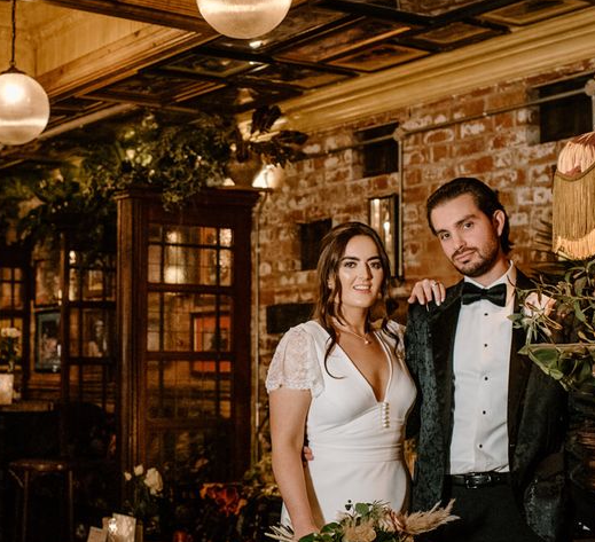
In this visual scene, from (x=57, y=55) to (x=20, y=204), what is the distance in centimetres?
374

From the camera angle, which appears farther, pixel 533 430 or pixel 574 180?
pixel 574 180

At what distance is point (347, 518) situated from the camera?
2.99 m

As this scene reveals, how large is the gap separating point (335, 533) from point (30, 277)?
8279 mm

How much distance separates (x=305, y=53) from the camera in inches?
251

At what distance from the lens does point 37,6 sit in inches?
296

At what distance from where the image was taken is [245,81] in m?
7.06

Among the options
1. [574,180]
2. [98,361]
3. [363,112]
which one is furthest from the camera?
[98,361]

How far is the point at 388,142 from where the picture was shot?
276 inches

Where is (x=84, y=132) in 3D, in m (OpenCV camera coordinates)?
(-1.69, -1.10, 8.73)

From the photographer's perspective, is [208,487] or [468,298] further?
[208,487]

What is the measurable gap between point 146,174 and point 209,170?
452 mm

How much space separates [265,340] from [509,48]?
295cm

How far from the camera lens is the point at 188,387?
25.6 feet

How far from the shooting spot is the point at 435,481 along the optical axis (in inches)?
126

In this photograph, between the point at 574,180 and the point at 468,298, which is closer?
the point at 468,298

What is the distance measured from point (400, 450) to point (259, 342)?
15.1 ft

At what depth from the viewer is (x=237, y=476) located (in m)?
7.93

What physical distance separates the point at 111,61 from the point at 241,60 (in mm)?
776

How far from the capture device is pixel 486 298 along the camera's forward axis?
10.6 ft

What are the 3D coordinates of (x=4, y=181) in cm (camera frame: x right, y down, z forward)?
(-286, -87, 1071)

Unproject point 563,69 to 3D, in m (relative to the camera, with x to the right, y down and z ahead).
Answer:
(1.42, -1.08, 5.82)

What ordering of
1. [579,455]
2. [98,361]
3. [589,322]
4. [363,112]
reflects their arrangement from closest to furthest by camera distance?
[589,322]
[579,455]
[363,112]
[98,361]
